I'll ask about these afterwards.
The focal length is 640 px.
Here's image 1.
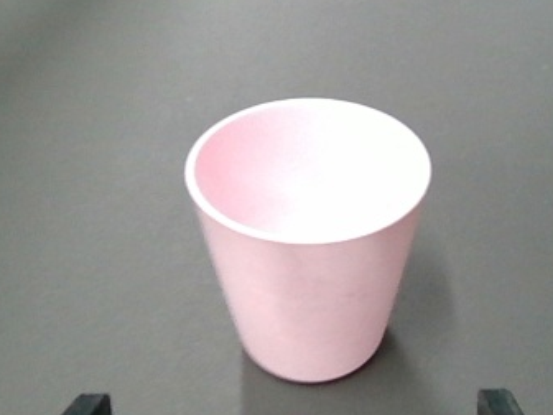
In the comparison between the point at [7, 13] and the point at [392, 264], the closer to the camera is the point at [392, 264].
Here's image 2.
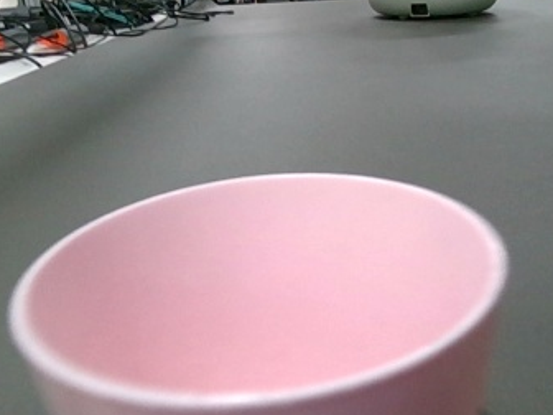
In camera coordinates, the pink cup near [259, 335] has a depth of thirteen centimetres.
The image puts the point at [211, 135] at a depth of forty-nine centimetres.
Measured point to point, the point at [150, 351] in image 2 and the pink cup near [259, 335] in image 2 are two centimetres apart.
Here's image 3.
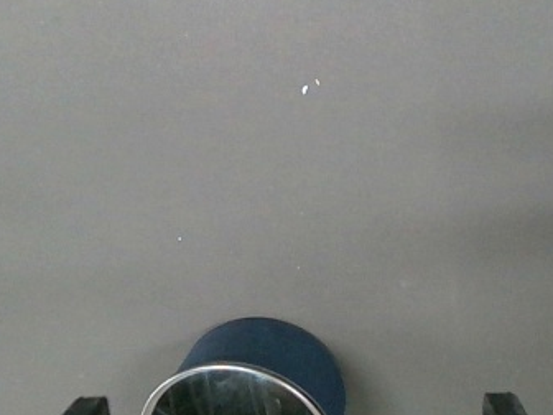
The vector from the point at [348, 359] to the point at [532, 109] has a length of twenty-eight centimetres.
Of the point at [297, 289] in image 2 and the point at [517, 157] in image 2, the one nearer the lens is the point at [297, 289] in image 2.
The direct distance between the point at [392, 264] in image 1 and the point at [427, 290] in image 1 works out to eight centimetres.
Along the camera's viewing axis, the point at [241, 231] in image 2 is twelve centimetres out.
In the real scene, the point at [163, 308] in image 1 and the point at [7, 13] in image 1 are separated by thirty-four centimetres, point to point.
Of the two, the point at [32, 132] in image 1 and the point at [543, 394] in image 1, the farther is the point at [32, 132] in image 1.
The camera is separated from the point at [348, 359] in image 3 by fifty-nine centimetres.
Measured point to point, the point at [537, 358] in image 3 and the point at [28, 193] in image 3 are forty-eight centimetres apart.
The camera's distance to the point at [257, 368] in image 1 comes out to twenty-four centimetres.
